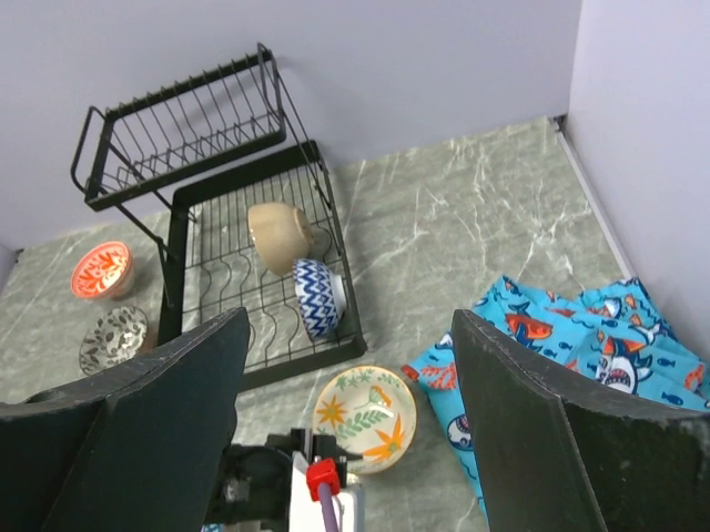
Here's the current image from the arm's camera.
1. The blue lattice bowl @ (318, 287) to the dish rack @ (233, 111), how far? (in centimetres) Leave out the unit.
36.1
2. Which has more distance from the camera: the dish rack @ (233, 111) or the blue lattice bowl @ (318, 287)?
dish rack
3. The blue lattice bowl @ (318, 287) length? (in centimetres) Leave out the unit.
9.7
